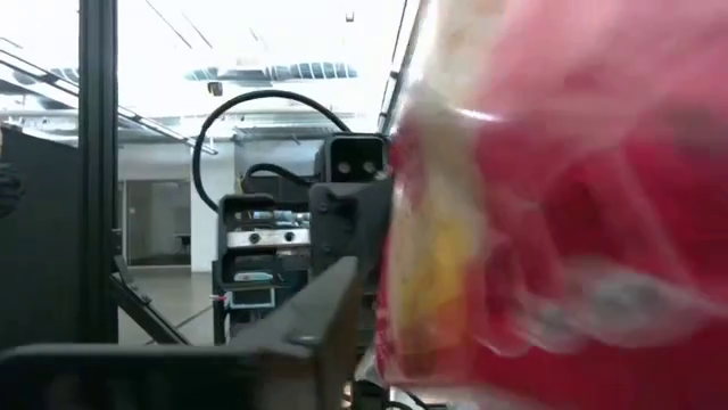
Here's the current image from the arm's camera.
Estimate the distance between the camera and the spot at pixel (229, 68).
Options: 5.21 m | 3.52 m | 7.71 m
3.52 m
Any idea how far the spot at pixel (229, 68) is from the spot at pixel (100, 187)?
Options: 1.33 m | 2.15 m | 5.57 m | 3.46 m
3.46 m
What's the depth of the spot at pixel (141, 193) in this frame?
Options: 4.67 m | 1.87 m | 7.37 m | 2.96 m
4.67 m
